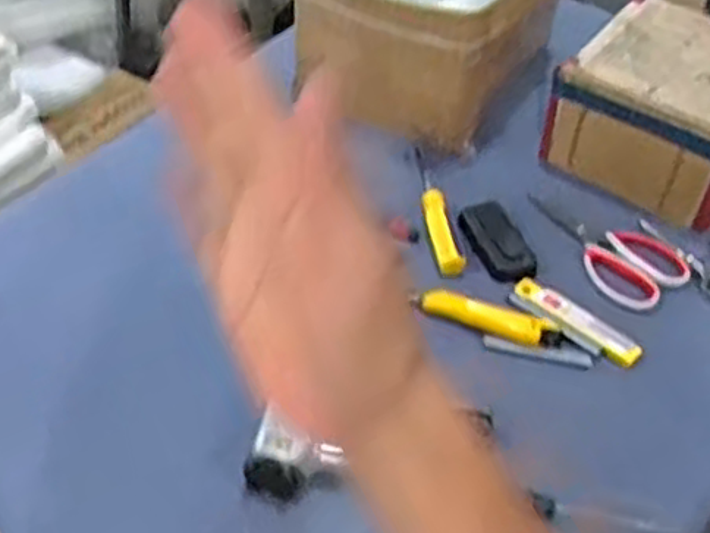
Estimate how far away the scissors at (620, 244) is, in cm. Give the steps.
Opposite edges: (528, 197), (691, 280)
Physical size across the view ≈ 19.9 cm
Size in pixels = √((691 − 528)² + (280 − 197)²) = 183 px
Focal length ≈ 920 px
Depth = focal length × physical size ÷ size in pixels = 920 × 19.9 ÷ 183 = 100.0 cm
